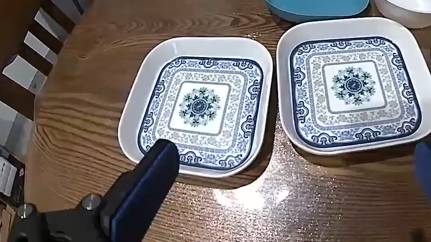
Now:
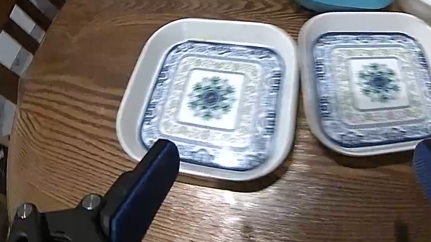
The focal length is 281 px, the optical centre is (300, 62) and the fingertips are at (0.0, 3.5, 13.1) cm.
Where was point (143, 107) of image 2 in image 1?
[141, 117]
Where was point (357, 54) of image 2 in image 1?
[334, 60]
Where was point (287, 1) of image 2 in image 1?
[269, 14]
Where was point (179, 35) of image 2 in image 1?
[171, 52]
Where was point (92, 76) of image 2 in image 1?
[99, 93]
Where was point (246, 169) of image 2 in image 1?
[228, 168]
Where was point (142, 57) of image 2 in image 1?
[140, 73]
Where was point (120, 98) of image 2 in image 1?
[121, 111]
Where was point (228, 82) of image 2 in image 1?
[214, 92]
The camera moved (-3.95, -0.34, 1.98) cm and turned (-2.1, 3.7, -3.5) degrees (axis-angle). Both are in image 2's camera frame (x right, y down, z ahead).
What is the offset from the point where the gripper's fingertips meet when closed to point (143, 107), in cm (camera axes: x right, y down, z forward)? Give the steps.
In image 1: (141, 117)
Lens distortion: too large to triangulate
Depth ≈ 22.3 cm
Right of the camera ≈ -14.1 cm
Down from the camera ≈ 4.1 cm
From the fingertips = (right, down, depth) - fingertips = (-14.1, 4.1, 22.3) - (0.0, 3.5, 13.1) = (-14.1, 0.6, 9.2) cm
Would the fingertips close on that exact spot? no
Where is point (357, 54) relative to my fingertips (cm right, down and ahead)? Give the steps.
In image 1: (334, 60)
Lens distortion: small
With the camera's turn undone = (334, 60) rotated by (2.1, -3.7, 3.5) degrees = (316, 51)
Disparity in x = 316 - 357 = -41 px
Pixels from centre = 316 - 300 = 16 px
Depth = (focal length × move right - pixels from centre × move ahead) / disparity = (281 × (-3.95) - 16 × 1.98) / (-41) = (-1109.95 - 31.68) / (-41) = -1141.63 / (-41) = 27.8 cm
Right of the camera = (x - centre x) × depth / focal length = (357 - 300) × 27.8 / 281 = 5.6 cm
Down from the camera = (y - centre y) × depth / focal length = (54 - 62) × 27.8 / 281 = -0.8 cm
From the fingertips = (right, down, depth) - fingertips = (5.6, -0.8, 27.8) - (0.0, 3.5, 13.1) = (5.6, -4.3, 14.7) cm
Would the fingertips close on that exact spot? no
